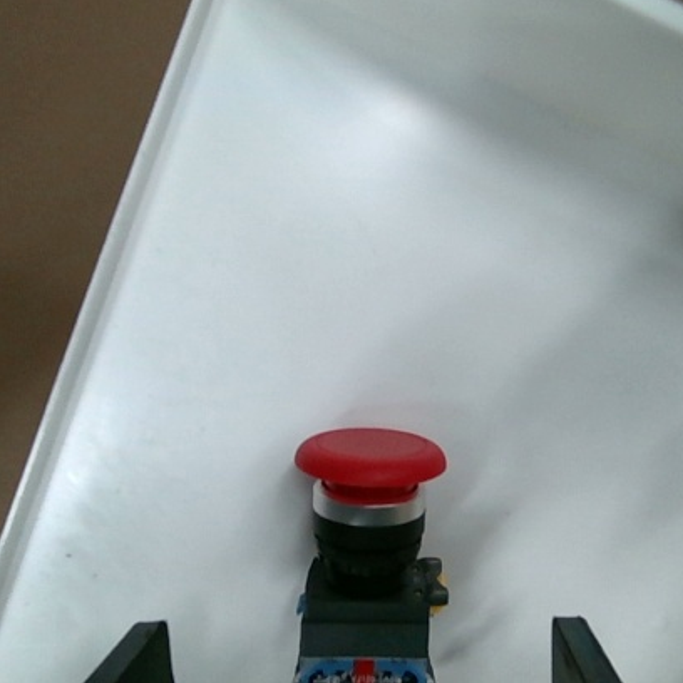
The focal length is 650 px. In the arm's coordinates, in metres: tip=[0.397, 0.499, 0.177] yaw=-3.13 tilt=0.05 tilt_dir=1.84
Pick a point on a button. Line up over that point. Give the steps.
Button: pixel (365, 578)
Where the gripper would land: (362, 618)
Offset right in the image ≈ 0.002 m
Offset up in the image ≈ 0.012 m
Image right, in the arm's axes = (cos(yaw), sin(yaw)) = (cos(-3.13), sin(-3.13)) = (-1.000, -0.012)
Image up, in the arm's axes = (-sin(yaw), cos(yaw)) = (0.012, -1.000)
Move = offset right × image right + offset up × image up = 0.002 × (-1.000, -0.012) + 0.012 × (0.012, -1.000) = (-0.002, -0.012) m
Target = tip + move = (0.397, 0.499) + (-0.002, -0.012) = (0.395, 0.487) m
Length of the move = √((-0.002)² + (-0.012)²) = 0.012 m
Lined up before moving (within 0.02 m)? 0.012 < 0.02, so yes
